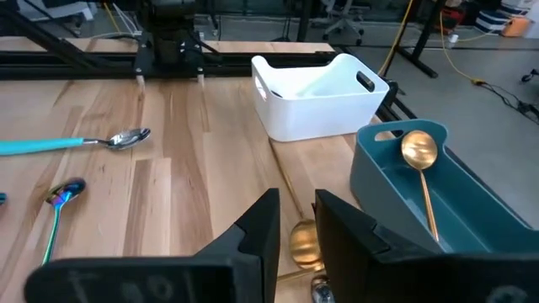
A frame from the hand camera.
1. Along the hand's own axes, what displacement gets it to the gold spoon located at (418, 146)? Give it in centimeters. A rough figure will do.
right 18 centimeters, then down 6 centimeters, then forward 24 centimeters
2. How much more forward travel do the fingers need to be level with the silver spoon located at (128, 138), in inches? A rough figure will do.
10 inches
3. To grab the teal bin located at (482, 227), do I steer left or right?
right
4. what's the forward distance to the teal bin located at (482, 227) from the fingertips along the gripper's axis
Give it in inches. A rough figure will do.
7 inches
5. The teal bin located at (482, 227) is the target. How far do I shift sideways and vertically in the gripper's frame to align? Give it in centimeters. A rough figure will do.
right 23 centimeters, then down 14 centimeters
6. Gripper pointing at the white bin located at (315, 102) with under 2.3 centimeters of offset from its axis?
no
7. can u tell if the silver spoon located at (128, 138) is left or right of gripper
left
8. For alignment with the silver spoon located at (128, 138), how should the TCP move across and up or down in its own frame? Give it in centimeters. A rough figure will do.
left 21 centimeters, then down 6 centimeters
